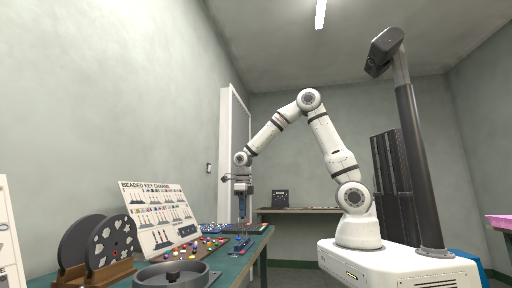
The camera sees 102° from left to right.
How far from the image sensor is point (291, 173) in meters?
3.091

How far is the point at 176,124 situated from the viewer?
1.299 meters

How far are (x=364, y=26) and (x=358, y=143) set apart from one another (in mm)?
1517

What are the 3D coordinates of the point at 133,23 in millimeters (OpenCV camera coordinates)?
(-577, -568, 991)

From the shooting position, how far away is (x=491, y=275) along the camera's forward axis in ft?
7.850

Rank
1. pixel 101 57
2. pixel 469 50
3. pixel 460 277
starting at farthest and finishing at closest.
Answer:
pixel 469 50 → pixel 101 57 → pixel 460 277

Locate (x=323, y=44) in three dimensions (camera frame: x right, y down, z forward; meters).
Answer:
(0.757, -1.116, 2.357)

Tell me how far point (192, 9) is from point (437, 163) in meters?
3.336

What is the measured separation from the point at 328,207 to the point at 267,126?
7.332ft

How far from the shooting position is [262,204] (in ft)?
10.095

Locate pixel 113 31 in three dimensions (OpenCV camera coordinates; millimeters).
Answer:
(-594, -469, 876)

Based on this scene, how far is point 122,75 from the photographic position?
0.909 m

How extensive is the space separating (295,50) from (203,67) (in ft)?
4.026

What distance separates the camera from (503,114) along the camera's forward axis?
217.9cm

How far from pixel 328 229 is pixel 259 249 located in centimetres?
230.7

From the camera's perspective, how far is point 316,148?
10.165 feet

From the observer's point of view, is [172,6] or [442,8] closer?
[172,6]

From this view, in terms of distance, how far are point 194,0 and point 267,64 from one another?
1237 mm

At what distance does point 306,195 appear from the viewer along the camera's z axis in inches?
117.47

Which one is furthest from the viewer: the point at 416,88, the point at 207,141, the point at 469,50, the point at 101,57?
the point at 416,88

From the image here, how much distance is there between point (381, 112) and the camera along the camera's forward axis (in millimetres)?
3027

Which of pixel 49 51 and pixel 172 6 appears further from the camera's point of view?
pixel 172 6

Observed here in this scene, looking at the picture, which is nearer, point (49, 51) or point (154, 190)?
point (49, 51)
